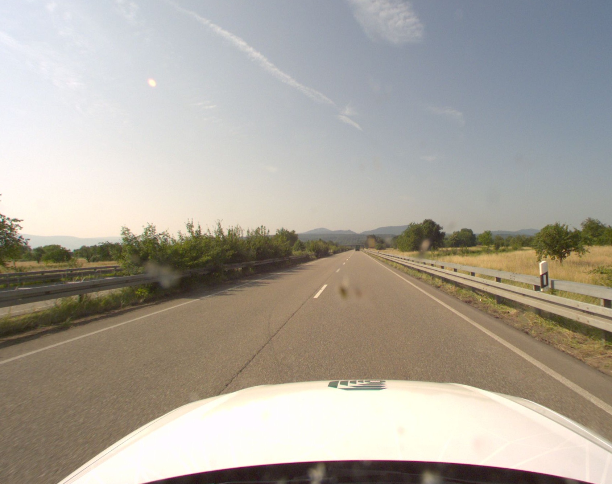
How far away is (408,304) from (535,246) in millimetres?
30276

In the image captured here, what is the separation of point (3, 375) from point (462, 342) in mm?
6304

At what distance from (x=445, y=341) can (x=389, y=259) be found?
33730 millimetres

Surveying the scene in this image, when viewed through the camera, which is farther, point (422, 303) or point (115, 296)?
point (115, 296)

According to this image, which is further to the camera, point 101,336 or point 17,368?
point 101,336

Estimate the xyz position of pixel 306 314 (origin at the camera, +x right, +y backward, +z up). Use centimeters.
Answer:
(4, -820, -166)

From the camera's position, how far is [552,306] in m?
5.54

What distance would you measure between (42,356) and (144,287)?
6990mm

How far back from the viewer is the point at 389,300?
9919 mm

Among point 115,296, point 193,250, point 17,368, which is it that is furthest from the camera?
point 193,250

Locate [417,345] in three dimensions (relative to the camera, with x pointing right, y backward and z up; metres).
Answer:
(1.79, -5.39, -1.62)

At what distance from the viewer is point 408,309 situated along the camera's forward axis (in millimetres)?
8396

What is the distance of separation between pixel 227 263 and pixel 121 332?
1197cm

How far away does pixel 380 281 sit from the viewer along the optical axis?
52.6ft

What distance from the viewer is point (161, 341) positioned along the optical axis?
626cm

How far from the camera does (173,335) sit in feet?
21.8

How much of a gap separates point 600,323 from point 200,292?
12.2 meters

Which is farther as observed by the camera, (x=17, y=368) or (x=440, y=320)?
(x=440, y=320)

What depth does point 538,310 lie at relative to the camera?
6592 millimetres

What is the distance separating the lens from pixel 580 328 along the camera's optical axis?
5.43m

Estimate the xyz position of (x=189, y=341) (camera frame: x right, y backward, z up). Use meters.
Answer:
(-1.91, -6.21, -1.65)

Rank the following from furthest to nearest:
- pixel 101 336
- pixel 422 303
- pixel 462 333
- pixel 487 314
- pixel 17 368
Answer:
pixel 422 303, pixel 487 314, pixel 101 336, pixel 462 333, pixel 17 368

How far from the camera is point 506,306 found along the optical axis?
8210 mm
